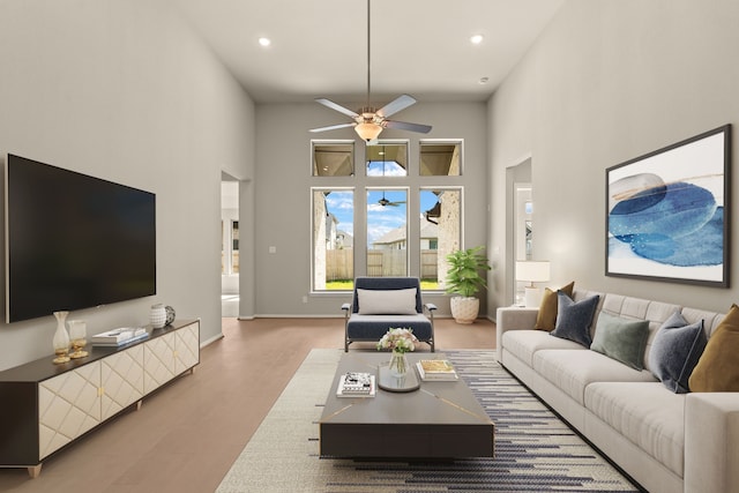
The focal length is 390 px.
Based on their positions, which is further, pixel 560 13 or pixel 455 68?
pixel 455 68

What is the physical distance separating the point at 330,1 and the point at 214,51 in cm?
200

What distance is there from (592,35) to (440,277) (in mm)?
4641

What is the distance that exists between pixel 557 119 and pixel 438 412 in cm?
384

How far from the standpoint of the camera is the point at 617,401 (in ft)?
7.00

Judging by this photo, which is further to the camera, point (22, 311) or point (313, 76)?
point (313, 76)

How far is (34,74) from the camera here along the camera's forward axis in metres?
2.54

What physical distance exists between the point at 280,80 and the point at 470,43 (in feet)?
9.90

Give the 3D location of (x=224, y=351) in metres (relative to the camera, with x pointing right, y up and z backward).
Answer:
(-1.82, -1.32, -4.91)

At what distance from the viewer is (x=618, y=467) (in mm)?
2195

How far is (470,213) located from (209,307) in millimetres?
4770

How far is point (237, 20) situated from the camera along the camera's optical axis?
4719 mm

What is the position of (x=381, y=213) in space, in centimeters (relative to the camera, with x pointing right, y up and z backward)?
(23, 65, -757)

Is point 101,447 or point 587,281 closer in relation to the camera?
point 101,447

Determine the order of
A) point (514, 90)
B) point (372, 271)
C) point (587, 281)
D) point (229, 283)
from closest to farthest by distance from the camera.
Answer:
point (587, 281), point (514, 90), point (372, 271), point (229, 283)

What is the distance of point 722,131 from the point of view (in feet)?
7.96

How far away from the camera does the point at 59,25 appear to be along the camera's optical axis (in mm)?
2746

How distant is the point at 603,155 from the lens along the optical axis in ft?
12.2

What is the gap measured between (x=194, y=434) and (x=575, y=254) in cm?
393

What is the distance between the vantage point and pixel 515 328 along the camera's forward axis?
408 cm

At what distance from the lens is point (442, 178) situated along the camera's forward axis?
7410 millimetres

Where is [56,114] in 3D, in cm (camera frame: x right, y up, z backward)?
(-218, 92, -273)

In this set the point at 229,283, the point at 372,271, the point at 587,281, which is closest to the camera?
the point at 587,281
